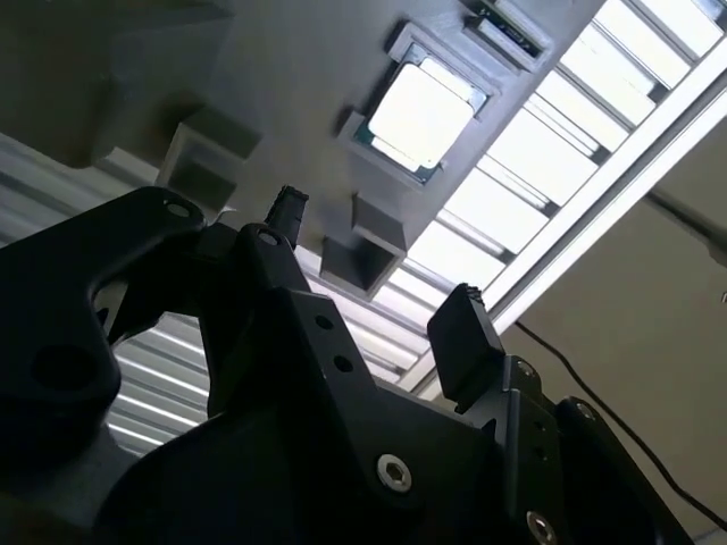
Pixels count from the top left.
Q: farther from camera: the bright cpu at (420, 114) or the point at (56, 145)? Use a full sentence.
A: Comparing how far the bright cpu at (420, 114) and the point at (56, 145) are from the camera, the farther is the bright cpu at (420, 114).
